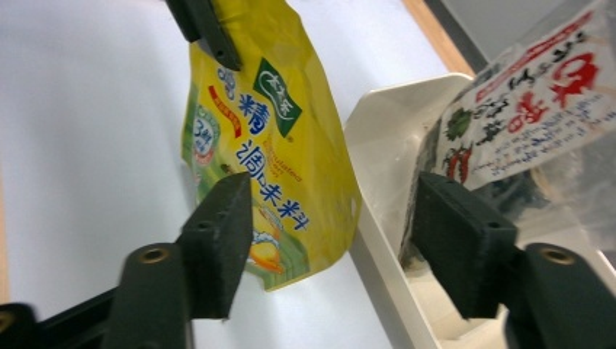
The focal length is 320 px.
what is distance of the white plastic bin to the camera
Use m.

0.332 m

